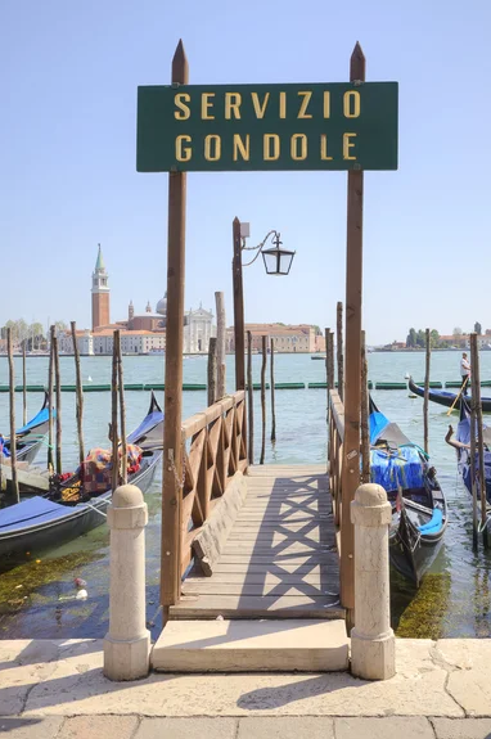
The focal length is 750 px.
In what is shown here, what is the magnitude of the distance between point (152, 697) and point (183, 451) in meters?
1.27

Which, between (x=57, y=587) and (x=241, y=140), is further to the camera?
(x=57, y=587)

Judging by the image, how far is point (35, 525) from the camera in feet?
26.0

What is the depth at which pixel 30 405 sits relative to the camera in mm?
35269

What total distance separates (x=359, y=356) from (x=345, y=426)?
354 mm

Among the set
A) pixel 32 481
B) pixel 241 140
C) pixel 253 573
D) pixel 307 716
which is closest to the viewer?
pixel 307 716

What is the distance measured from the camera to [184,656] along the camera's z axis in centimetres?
319

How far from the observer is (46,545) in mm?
8365

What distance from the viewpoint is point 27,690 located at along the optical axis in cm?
298

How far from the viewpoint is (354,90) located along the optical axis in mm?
3564

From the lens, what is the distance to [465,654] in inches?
128

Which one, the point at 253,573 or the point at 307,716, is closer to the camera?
the point at 307,716

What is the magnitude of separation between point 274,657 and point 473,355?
621 centimetres

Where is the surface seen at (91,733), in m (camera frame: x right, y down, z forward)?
(-0.54, 1.27, 2.63)

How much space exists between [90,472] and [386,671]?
7.65 meters

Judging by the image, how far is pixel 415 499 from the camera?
8640 millimetres

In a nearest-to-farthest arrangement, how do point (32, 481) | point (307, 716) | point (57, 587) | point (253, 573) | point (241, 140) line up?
point (307, 716) → point (241, 140) → point (253, 573) → point (57, 587) → point (32, 481)

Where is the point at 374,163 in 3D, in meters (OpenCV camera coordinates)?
(0.61, -0.98, 3.56)

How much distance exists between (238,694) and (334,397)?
13.6ft

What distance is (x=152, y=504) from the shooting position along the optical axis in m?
12.0

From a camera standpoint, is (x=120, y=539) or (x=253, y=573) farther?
(x=253, y=573)

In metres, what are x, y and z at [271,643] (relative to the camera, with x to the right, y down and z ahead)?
(0.11, 1.18, 3.26)

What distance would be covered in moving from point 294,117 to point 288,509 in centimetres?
344
